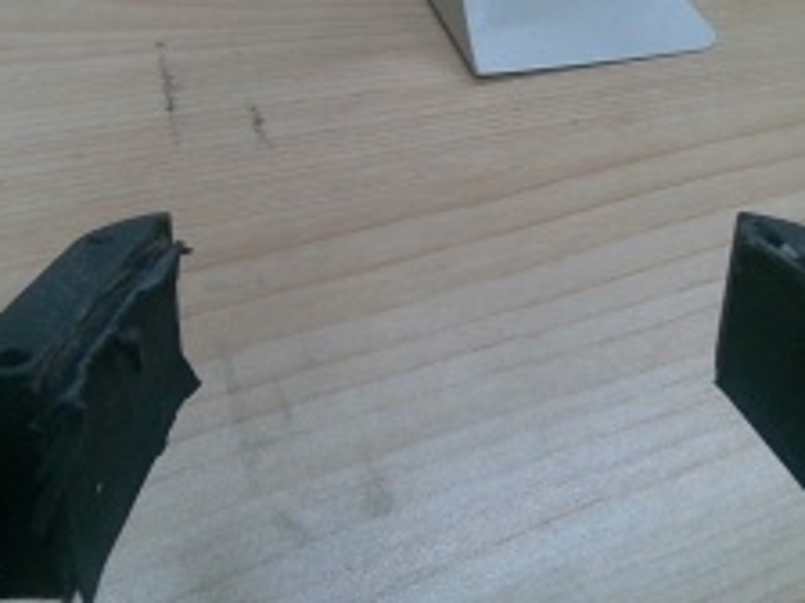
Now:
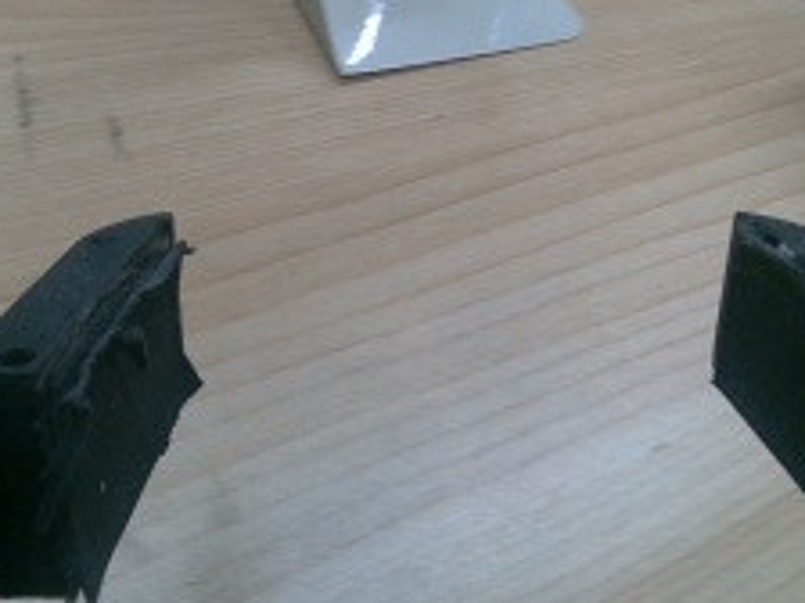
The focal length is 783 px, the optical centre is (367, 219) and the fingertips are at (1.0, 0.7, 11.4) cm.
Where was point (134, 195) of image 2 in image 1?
[279, 183]
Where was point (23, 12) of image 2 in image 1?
[163, 0]
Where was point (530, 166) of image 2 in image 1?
[667, 175]
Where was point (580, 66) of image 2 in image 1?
[715, 76]
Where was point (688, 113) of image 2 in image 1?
out of view
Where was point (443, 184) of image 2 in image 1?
[583, 188]
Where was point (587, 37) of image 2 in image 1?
[720, 48]
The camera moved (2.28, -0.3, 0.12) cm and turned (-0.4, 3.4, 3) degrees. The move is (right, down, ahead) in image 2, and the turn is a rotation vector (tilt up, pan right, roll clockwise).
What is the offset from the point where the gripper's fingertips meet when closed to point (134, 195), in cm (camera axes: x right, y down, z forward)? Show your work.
In image 1: (279, 183)
Lens distortion: small
Without the rotation = (279, 183) rotated by (0.4, -3.4, -3) degrees = (230, 183)
Disparity in x = 230 - 134 = 96 px
Pixels from centre = 230 - 367 = -137 px
Depth = (focal length * move right - pixels from centre * move ahead) / disparity = (783 * 2.28 - (-137) * 0.12) / 96 = (1785.24 - (-16.44)) / 96 = 1801.68 / 96 = 18.8 cm
Right of the camera = (x - centre x) * depth / focal length = (134 - 367) * 18.8 / 783 = -5.6 cm
Down from the camera = (y - centre y) * depth / focal length = (195 - 219) * 18.8 / 783 = -0.6 cm
From the fingertips = (right, down, depth) - fingertips = (-5.6, -0.6, 18.8) - (1.0, 0.7, 11.4) = (-6.6, -1.3, 7.4) cm
Would closing now pinch that exact spot? no
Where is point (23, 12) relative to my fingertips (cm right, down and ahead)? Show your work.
In image 1: (163, 0)
Lens distortion: small
Without the rotation = (163, 0) rotated by (0.4, -3.4, -3) degrees = (100, 3)
Disparity in x = 100 - 23 = 77 px
Pixels from centre = 100 - 367 = -267 px
Depth = (focal length * move right - pixels from centre * move ahead) / disparity = (783 * 2.28 - (-267) * 0.12) / 77 = (1785.24 - (-32.04)) / 77 = 1817.28 / 77 = 23.6 cm
Right of the camera = (x - centre x) * depth / focal length = (23 - 367) * 23.6 / 783 = -10.4 cm
Down from the camera = (y - centre y) * depth / focal length = (12 - 219) * 23.6 / 783 = -6.2 cm
From the fingertips = (right, down, depth) - fingertips = (-10.4, -6.2, 23.6) - (1.0, 0.7, 11.4) = (-11.4, -6.9, 12.2) cm
Would closing now pinch that exact spot? no
